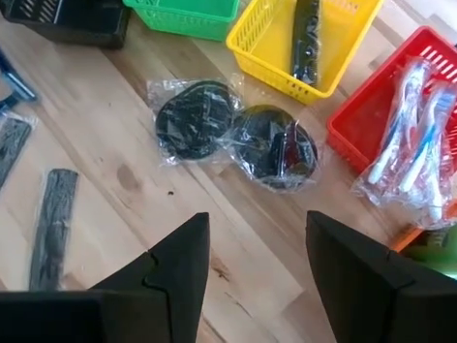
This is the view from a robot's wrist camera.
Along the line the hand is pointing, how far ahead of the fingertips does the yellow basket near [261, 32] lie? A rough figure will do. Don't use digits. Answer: twenty-nine centimetres
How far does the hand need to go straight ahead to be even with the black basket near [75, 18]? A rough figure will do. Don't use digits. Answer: thirty-one centimetres
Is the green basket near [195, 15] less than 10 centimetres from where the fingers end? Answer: nope
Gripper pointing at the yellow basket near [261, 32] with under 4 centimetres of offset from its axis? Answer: nope
